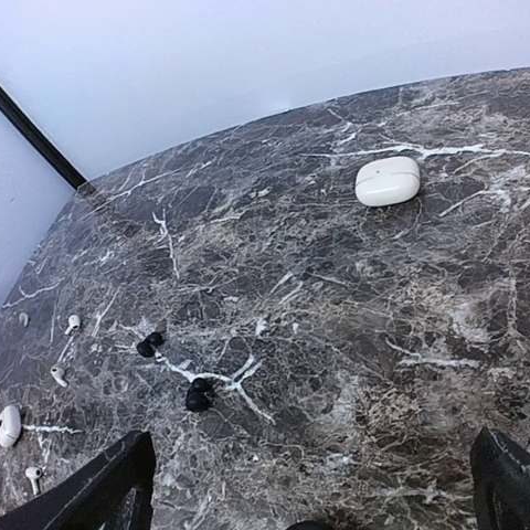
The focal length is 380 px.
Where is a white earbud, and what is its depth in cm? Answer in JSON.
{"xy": [33, 474], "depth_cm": 28.6}
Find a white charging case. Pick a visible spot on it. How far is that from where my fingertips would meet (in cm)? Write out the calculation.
Where the fingertips would meet: pixel (313, 458), depth ≈ 9.4 cm
White charging case: pixel (390, 181), depth ≈ 28.5 cm
Forward = object depth − fingertip depth = 28.5 − 9.4 = 19.1 cm
Right of the fingertips ≈ 6.1 cm
Down from the fingertips ≈ -11.8 cm
Straight-line distance = √(forward² + right² + down²) = √(19.1² + 6.1² + (-11.8)²) = 23.3 cm
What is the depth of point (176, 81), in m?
0.531
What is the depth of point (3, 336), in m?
0.524
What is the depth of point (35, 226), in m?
0.744
